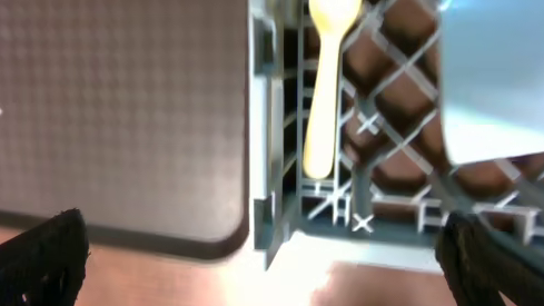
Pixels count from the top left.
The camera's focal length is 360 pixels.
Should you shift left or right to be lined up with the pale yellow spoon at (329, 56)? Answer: Right
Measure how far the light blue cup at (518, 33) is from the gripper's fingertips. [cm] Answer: 11.7 cm
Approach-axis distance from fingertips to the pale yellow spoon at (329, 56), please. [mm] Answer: 159 mm
